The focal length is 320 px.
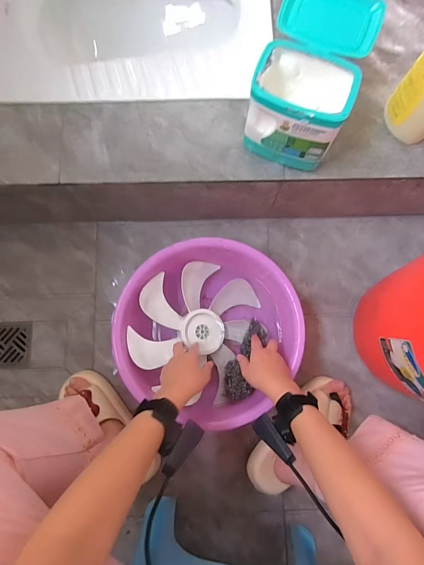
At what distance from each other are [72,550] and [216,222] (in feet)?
1.982

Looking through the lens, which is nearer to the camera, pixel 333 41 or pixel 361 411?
pixel 333 41

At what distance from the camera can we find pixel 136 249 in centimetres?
72.8

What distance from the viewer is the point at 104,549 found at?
0.281 meters

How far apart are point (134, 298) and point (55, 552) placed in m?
0.395

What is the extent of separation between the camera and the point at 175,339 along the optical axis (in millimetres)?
619

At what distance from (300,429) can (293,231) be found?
0.455 m

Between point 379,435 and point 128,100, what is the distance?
71.3cm

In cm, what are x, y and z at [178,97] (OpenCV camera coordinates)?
(-6.3, -35.3, 61.5)

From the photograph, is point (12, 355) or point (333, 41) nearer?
point (333, 41)

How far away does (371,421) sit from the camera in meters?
0.507

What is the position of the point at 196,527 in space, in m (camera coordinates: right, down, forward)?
(-0.030, 0.487, 0.616)

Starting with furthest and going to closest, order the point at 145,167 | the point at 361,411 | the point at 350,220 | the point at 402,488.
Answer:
1. the point at 350,220
2. the point at 361,411
3. the point at 145,167
4. the point at 402,488

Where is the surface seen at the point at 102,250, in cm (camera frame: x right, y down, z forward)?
(-24.8, -7.1, 72.6)

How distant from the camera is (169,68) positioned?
626mm

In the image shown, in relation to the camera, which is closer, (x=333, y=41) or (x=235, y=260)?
(x=333, y=41)

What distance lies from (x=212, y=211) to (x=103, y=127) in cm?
25.6

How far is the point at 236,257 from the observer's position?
67.7 centimetres

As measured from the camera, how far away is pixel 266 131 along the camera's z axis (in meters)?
0.503

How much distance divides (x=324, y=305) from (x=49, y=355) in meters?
0.615

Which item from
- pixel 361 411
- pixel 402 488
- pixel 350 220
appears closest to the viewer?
pixel 402 488

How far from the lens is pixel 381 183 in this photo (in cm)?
59.7

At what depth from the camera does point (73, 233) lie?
72.6 cm
